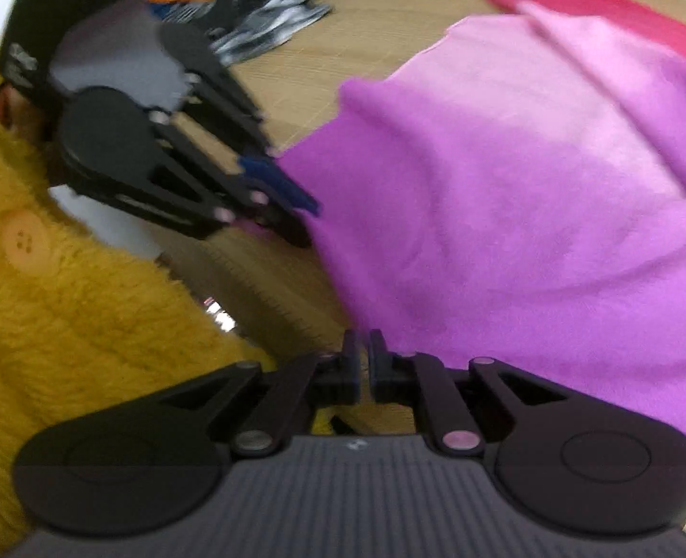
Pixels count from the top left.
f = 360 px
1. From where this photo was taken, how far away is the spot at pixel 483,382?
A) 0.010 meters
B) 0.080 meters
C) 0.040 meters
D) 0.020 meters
B
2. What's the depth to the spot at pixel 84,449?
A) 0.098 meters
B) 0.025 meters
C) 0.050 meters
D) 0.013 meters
C
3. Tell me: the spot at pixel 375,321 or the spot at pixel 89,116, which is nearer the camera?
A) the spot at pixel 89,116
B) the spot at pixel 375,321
A
